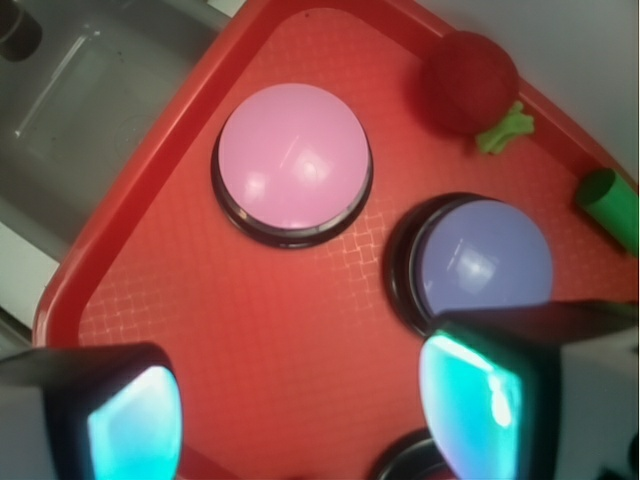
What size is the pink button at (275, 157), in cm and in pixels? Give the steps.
True span ~ 7.1 cm
Opposite edges: (218, 157), (369, 157)
Span in the image = 369 - 218 = 151 px
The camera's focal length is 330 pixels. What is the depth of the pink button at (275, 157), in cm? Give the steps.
Distance = focal length * true span / span in the image = 330 * 7.1 / 151 = 15.5 cm
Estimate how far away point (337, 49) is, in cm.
19.2
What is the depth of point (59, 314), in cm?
16.7
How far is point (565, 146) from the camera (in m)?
0.189
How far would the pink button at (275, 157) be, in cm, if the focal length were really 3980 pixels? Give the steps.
Distance = focal length * true span / span in the image = 3980 * 7.1 / 151 = 187.1 cm
